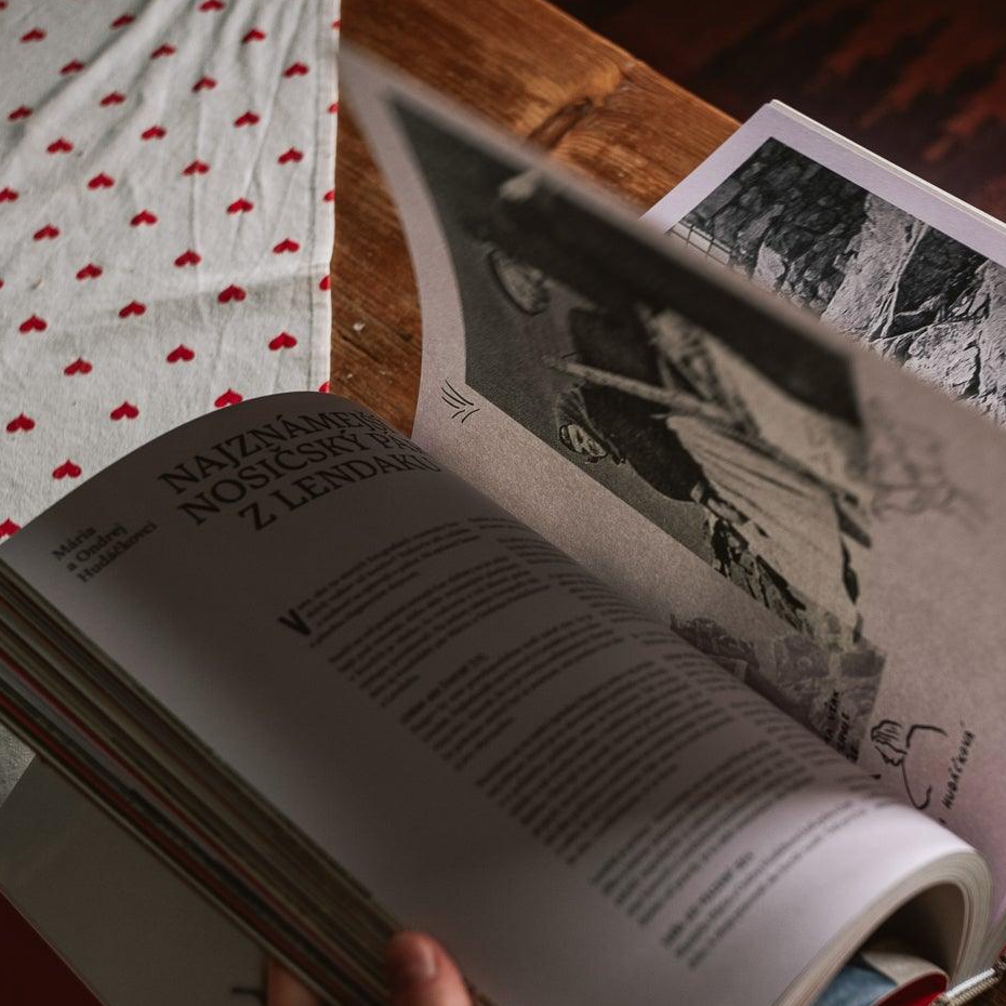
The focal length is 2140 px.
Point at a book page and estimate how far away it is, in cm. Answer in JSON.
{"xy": [487, 743], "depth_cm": 54.0}
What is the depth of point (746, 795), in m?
0.534
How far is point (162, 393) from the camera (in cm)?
78.8
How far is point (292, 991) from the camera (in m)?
0.557
